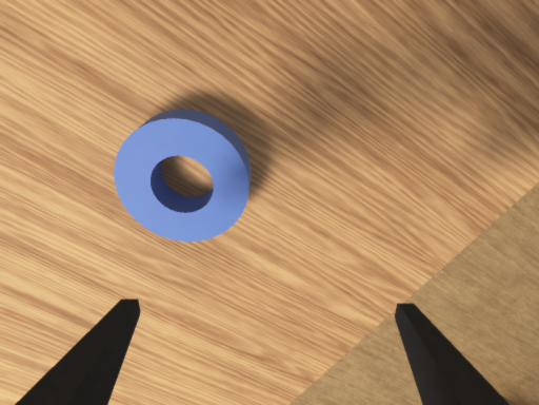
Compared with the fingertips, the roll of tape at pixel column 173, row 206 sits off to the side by 0.052 meters to the left.
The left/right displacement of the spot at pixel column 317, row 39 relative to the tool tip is 0.023 meters to the right.
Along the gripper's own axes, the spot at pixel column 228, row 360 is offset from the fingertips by 0.031 meters to the left, 0.124 meters down and 0.077 meters forward.
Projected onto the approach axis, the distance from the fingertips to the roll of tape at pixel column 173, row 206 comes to 0.059 meters.
